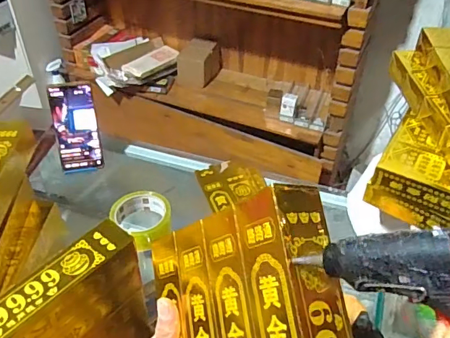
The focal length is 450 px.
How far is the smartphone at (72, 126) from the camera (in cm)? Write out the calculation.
Opposite edges: (67, 83), (83, 170)
Actual size parallel to the image plane ≈ 15.9 cm
Size in pixels = √((83 − 67)² + (170 − 83)²) = 88 px
Depth = focal length × actual size ÷ size in pixels = 450 × 15.9 ÷ 88 = 81.3 cm
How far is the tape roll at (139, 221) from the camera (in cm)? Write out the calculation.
Opposite edges: (125, 194), (162, 235)
Actual size parallel to the image plane ≈ 8.8 cm
Size in pixels = √((162 − 125)² + (235 − 194)²) = 55 px
Depth = focal length × actual size ÷ size in pixels = 450 × 8.8 ÷ 55 = 72.0 cm
